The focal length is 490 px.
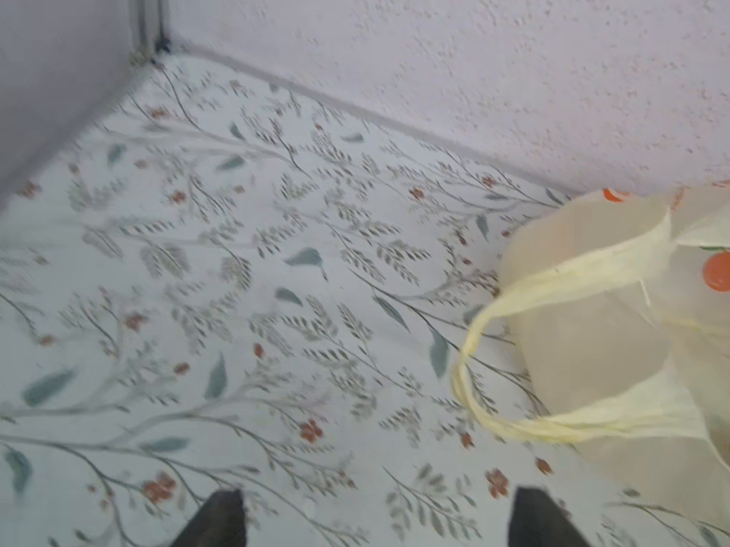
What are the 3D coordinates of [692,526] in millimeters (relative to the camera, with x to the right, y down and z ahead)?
(221, 158, 332)

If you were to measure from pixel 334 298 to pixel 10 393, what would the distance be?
20.2cm

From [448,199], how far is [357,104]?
6.82 inches

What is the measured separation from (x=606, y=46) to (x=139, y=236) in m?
0.450

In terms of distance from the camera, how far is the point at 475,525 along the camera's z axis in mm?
307

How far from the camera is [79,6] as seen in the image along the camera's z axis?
1.496 ft

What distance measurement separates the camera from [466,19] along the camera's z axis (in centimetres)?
46.8

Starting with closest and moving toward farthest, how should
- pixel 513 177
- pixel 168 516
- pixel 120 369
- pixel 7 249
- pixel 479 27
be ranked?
pixel 168 516 → pixel 120 369 → pixel 7 249 → pixel 479 27 → pixel 513 177

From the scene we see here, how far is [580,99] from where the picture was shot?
49.5 centimetres

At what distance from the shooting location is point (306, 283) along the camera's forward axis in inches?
14.95

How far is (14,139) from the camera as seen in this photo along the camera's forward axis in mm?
442

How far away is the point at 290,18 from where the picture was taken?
512mm

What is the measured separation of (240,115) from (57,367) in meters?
0.267

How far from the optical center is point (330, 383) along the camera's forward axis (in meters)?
0.338

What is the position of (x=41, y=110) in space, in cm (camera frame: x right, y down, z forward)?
(-30.0, -14.5, 46.0)

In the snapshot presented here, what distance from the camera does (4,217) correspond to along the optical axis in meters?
0.357

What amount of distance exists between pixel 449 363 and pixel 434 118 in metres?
0.295

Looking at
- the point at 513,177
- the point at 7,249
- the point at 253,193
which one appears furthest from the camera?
the point at 513,177

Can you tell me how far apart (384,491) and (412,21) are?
408 millimetres

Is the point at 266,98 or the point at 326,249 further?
the point at 266,98

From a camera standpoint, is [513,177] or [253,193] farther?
[513,177]

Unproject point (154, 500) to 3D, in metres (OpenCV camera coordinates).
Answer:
(-0.113, 0.114, 0.279)

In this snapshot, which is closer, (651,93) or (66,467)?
(66,467)
